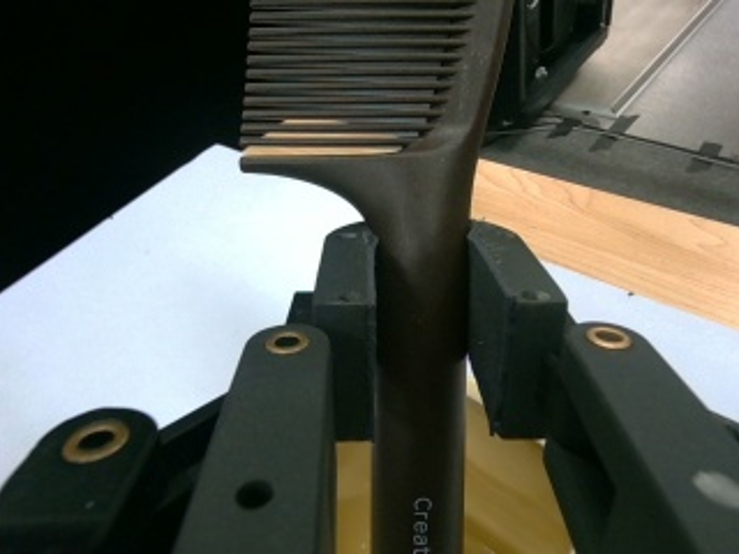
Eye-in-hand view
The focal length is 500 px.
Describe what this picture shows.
A black robotic gripper holds a dark comb by its handle above a white surface, with a light wooden strip and a grey floor behind it.
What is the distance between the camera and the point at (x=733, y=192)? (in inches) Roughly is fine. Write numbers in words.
Forty-nine inches.
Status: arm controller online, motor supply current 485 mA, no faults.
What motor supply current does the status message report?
The motor supply current is reported as 485 mA.
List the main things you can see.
Comb, gripper fingers, white surface, wooden strip, floor
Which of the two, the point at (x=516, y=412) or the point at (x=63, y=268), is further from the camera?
The point at (x=63, y=268).
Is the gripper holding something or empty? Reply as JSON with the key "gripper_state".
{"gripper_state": "holding something"}
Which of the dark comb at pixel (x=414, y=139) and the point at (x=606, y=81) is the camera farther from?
The point at (x=606, y=81).
